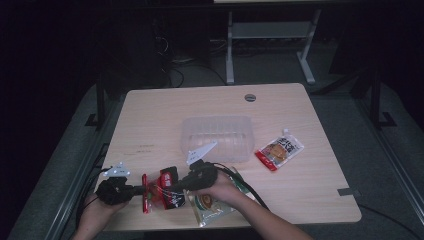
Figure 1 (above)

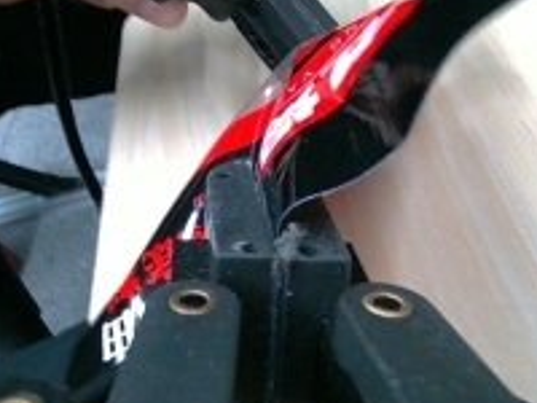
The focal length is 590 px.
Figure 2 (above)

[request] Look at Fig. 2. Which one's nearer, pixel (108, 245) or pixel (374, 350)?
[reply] Pixel (374, 350)
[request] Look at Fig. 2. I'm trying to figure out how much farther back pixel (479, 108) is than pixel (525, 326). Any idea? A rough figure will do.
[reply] Approximately 5 cm
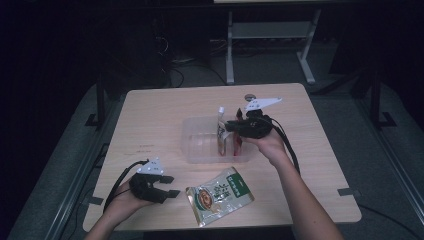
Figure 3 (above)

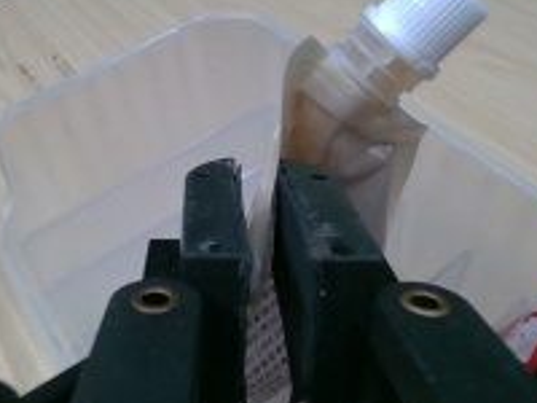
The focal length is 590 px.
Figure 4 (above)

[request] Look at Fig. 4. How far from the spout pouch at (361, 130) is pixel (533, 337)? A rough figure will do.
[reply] Approximately 6 cm
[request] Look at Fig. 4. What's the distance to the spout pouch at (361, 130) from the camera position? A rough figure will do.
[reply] Approximately 11 cm
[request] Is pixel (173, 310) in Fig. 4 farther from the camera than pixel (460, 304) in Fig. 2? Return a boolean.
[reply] False
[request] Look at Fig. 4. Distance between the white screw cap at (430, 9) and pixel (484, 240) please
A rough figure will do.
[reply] Approximately 11 cm
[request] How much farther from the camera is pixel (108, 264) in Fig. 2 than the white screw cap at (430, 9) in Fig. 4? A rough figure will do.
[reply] 11 cm
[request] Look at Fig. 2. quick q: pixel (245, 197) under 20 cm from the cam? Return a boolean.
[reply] True
